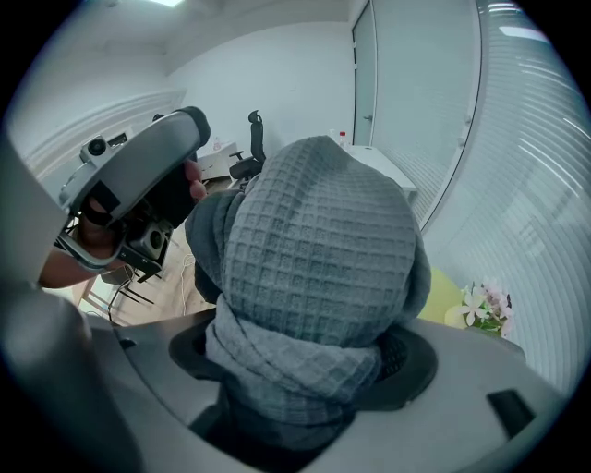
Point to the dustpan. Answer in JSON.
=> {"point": null}
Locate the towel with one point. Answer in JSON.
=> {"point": [319, 277]}
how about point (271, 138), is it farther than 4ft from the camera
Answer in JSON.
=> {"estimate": true}
